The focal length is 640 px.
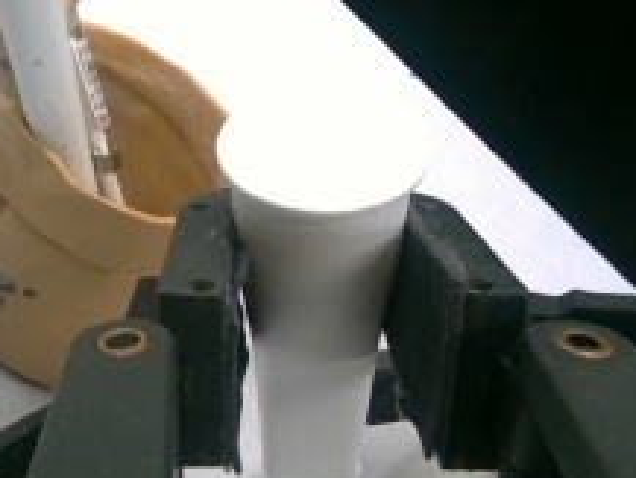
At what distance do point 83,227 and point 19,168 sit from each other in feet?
0.067

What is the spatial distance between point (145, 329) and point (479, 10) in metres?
1.034

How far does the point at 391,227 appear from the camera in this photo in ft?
0.300

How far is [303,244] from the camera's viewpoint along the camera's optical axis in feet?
0.292

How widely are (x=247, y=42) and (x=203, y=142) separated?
0.248 metres

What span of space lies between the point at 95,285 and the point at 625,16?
0.887 m

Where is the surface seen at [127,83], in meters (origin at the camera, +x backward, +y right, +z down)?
(-0.190, -0.059, -0.048)

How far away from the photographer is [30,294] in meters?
0.153

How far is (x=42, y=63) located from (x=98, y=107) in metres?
0.043

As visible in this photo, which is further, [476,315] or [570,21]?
[570,21]

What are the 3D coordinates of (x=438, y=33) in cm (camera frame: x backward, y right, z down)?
(-105.5, 19.2, -33.3)

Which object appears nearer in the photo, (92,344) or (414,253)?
(92,344)

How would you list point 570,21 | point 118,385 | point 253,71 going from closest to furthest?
point 118,385 < point 253,71 < point 570,21

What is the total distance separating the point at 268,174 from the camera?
0.291 ft

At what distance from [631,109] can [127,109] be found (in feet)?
2.706

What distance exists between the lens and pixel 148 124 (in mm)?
196

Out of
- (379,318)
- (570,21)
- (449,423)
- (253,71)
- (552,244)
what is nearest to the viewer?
(449,423)

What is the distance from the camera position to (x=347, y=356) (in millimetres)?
108

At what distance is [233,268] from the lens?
9.0 cm

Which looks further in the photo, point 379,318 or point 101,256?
point 101,256

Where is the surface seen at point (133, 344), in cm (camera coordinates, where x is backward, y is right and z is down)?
(-7.3, -2.2, 1.2)

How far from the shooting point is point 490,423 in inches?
3.39

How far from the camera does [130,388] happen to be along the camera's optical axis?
6.3 centimetres
